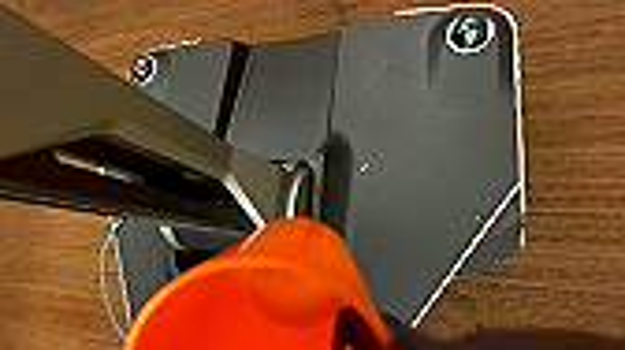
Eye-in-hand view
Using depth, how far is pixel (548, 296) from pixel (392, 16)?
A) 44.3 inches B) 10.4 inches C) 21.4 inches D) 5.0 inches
C)
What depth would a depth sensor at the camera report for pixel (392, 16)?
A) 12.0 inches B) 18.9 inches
B)
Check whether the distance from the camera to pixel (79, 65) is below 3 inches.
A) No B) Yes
A)
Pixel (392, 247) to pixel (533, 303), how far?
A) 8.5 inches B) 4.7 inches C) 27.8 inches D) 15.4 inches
D)
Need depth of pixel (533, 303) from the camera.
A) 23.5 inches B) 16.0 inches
A)
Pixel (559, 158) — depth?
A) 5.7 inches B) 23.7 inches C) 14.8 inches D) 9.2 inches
B)
